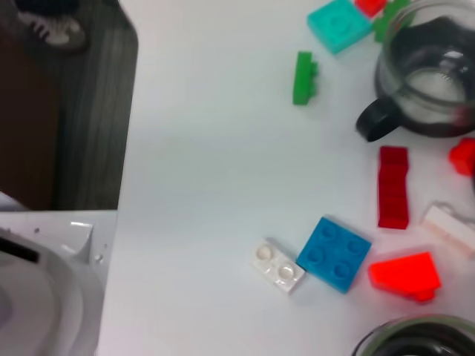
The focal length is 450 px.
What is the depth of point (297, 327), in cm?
23.7
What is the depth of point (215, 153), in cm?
28.4
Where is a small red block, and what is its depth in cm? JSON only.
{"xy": [411, 276], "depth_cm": 22.9}
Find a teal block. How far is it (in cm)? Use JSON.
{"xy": [338, 24], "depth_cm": 29.6}
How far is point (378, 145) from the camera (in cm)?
27.1
